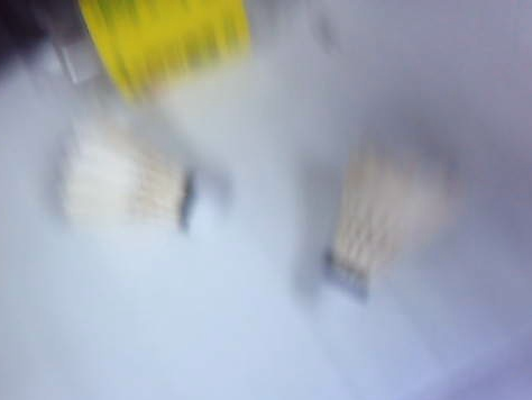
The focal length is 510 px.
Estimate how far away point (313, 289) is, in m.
0.288
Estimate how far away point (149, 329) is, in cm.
29.7
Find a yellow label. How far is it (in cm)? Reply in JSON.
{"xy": [152, 42], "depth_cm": 27.7}
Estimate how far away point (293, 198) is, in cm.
30.2
